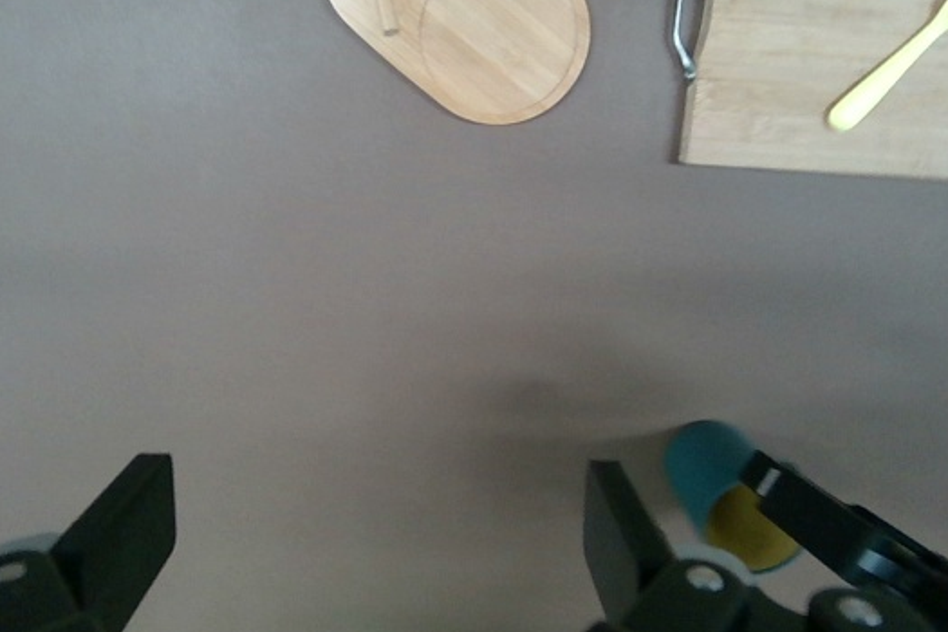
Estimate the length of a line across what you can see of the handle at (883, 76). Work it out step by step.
Physical size ≈ 10.5 cm
Edges: (832, 128), (937, 23)
Size in the image = √((937 - 832)² + (128 - 23)²) = 148 px
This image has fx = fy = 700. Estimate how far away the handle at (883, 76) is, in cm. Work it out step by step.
Distance from the camera = focal length · physical size / size in the image = 700 · 10.5 / 148 = 49.7 cm
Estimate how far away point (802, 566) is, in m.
0.62
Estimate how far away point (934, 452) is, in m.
0.60
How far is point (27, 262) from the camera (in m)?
0.57
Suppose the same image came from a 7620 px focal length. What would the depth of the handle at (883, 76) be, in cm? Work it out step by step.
Distance from the camera = focal length · physical size / size in the image = 7620 · 10.5 / 148 = 540.6 cm
